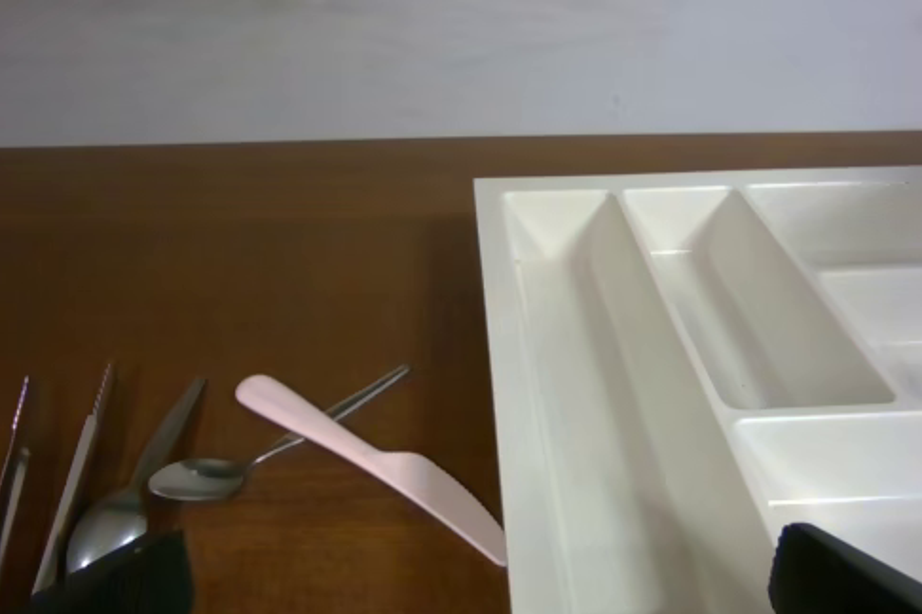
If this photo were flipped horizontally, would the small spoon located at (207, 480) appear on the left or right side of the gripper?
Right.

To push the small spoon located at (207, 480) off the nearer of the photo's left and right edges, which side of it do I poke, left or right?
Right.

